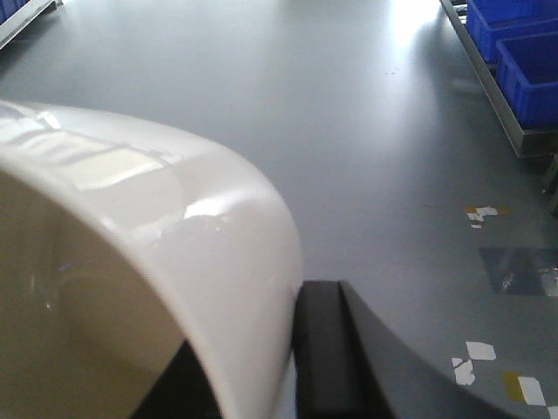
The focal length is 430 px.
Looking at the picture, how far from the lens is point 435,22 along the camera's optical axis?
256.2cm

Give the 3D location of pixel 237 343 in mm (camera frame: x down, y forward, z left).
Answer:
(28, 81, 8)

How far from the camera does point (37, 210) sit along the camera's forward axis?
6.04 inches

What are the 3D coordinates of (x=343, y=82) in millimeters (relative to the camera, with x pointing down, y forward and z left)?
(-551, 2131, -312)

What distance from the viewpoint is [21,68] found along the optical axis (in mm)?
2391

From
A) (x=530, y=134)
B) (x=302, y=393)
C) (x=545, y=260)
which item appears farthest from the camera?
(x=530, y=134)

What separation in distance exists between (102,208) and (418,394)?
0.06 metres

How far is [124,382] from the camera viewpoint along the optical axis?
0.16 meters

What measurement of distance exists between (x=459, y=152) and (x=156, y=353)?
1.74 m

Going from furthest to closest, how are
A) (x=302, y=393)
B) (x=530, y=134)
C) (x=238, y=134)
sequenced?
1. (x=238, y=134)
2. (x=530, y=134)
3. (x=302, y=393)

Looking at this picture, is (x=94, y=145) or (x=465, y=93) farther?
(x=465, y=93)

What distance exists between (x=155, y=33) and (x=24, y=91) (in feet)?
2.71

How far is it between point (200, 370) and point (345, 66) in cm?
229.6

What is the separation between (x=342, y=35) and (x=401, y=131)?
93.9 centimetres

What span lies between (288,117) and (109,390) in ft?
6.04

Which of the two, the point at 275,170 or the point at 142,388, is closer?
the point at 142,388

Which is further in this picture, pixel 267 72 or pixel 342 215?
pixel 267 72

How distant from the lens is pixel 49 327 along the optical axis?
0.16 meters

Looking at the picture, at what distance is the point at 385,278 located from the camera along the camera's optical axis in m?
1.20

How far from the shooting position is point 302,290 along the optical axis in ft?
0.36

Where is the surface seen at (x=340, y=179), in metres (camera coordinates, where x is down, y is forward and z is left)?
(-0.058, 1.632, -0.227)

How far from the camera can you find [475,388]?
41.95 inches

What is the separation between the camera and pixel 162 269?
72 mm
